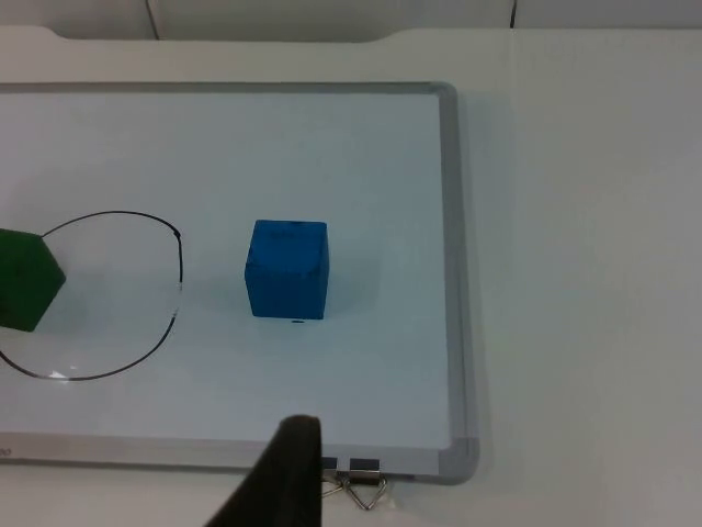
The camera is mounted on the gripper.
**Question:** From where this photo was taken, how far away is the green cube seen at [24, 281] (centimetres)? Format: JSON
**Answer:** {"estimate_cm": 44.9}

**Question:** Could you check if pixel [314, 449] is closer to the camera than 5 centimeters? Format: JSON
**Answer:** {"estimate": false}

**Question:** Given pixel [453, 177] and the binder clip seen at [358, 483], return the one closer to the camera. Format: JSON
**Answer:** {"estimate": "binder clip seen at [358, 483]"}

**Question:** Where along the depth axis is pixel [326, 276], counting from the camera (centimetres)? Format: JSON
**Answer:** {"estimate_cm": 48.0}

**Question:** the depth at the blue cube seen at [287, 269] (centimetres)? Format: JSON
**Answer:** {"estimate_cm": 43.8}

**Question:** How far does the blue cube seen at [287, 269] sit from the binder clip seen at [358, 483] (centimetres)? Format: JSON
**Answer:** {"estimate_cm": 14.2}

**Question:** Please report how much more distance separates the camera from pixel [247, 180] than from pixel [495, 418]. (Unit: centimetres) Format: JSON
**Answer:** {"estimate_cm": 14.6}

